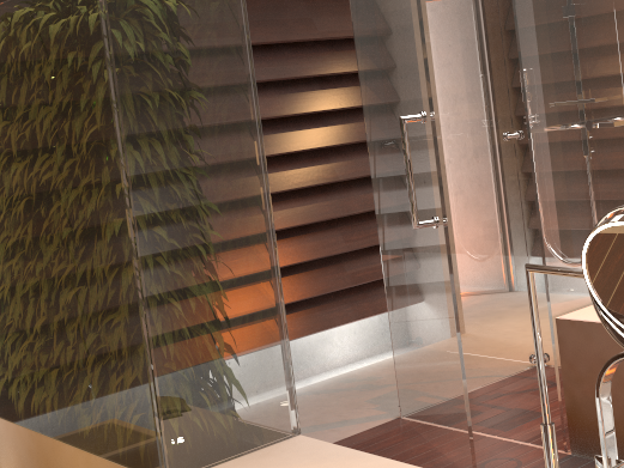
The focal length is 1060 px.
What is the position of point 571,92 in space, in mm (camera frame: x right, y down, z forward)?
(965, -523, 3874)

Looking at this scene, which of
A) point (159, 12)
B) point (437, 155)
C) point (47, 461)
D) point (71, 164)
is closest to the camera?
point (159, 12)

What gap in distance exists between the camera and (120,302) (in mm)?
2329

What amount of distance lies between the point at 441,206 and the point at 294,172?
6.49ft

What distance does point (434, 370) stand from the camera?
400cm

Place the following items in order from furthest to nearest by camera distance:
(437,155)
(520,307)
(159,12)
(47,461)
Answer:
(520,307)
(437,155)
(47,461)
(159,12)

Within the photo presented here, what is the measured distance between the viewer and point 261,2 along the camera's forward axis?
5.46 metres

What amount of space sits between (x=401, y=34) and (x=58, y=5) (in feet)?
5.51

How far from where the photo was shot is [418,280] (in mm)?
4015

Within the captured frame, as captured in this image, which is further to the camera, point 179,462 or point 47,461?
point 47,461

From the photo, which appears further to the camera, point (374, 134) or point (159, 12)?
point (374, 134)

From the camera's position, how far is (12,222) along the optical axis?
2739 millimetres

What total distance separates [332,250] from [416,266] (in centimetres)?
163

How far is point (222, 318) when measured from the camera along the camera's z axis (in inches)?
93.1

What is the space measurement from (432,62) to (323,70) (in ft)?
3.40

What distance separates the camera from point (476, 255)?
4.84 meters

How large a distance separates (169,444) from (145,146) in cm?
63

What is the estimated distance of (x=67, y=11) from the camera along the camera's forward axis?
2.30m

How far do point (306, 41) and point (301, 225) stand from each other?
3.25 ft

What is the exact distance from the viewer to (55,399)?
2697mm

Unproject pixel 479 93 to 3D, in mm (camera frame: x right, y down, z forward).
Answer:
(774, -645, 4837)

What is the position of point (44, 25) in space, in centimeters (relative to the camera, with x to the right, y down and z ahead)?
(-60, -47, 241)

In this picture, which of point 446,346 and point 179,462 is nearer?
point 179,462
